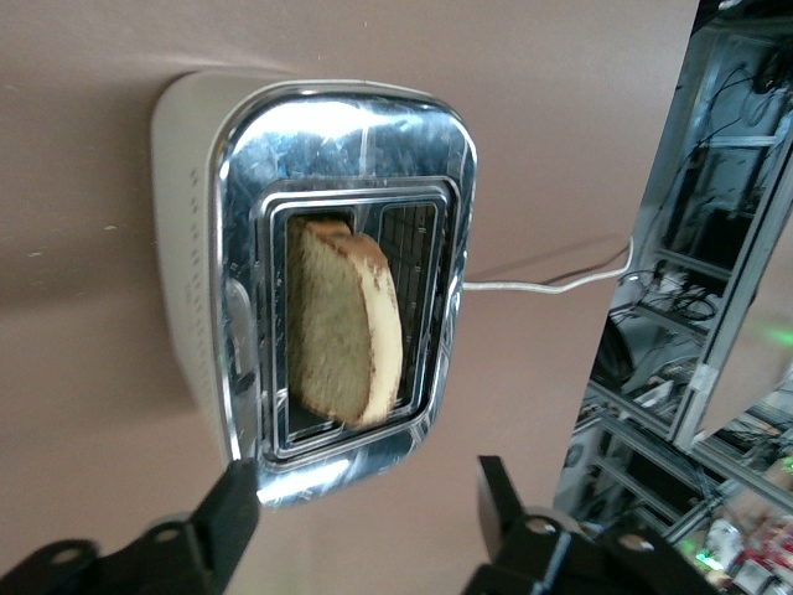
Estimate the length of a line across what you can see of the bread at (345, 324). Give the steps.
Physical span ~ 10.4 cm
Endpoints: (345, 222), (345, 425)
Span in pixels = 425 - 222 = 203 px
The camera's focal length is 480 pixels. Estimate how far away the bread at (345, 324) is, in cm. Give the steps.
Depth = focal length * physical span / span in pixels = 480 * 10.4 / 203 = 24.6 cm
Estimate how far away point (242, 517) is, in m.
0.136
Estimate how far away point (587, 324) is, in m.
0.761
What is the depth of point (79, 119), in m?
0.304
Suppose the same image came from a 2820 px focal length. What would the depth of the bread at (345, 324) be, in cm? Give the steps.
Depth = focal length * physical span / span in pixels = 2820 * 10.4 / 203 = 144.5 cm
